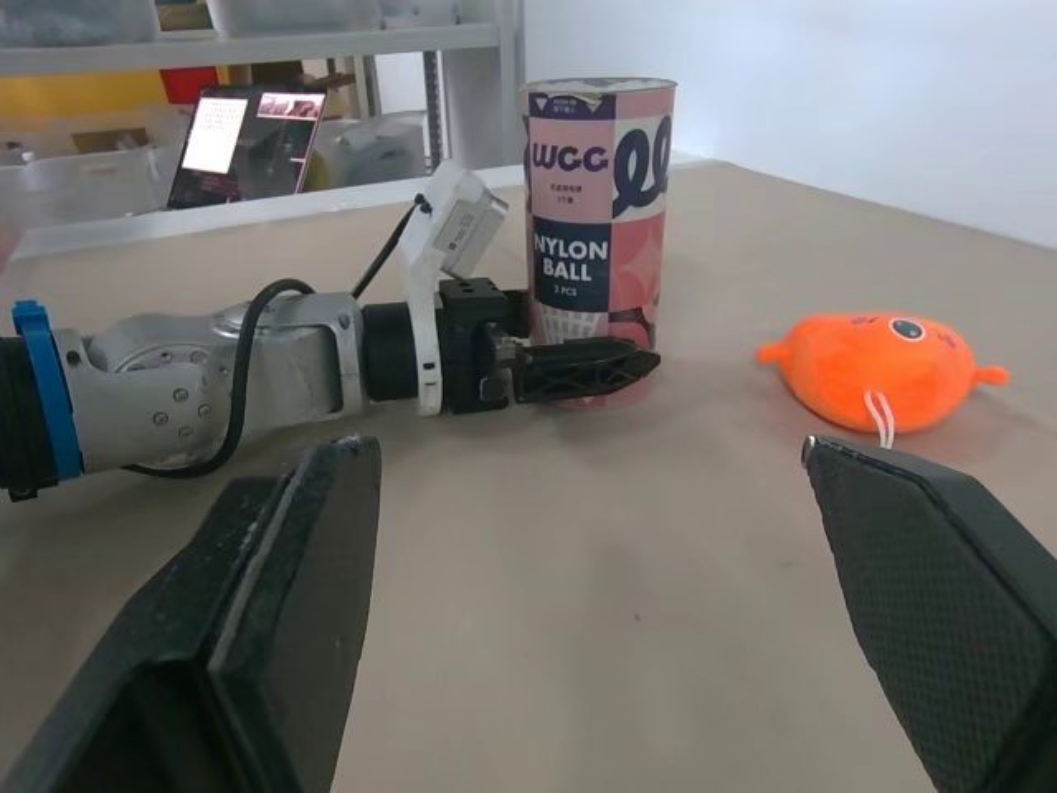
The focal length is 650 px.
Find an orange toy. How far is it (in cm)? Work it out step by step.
Location: (886, 372)
Endpoints: (854, 428), (905, 317)
Apparent span = √((905 − 854)² + (428 − 317)²) = 122 px
Real span ≈ 5.7 cm
Depth = focal length × real span ÷ apparent span = 650 × 5.7 ÷ 122 = 30.4 cm
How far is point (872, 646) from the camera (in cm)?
8.4
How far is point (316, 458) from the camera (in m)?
0.08
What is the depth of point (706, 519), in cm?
26.3
